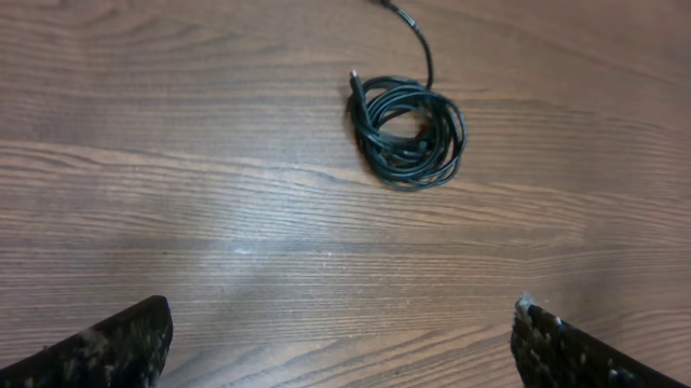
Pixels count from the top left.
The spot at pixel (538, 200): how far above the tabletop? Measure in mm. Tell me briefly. The spot at pixel (538, 200) is 0 mm above the tabletop.
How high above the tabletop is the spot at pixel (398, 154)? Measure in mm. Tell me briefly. Measured up from the tabletop, the spot at pixel (398, 154) is at 19 mm.
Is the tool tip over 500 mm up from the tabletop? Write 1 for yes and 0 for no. 0
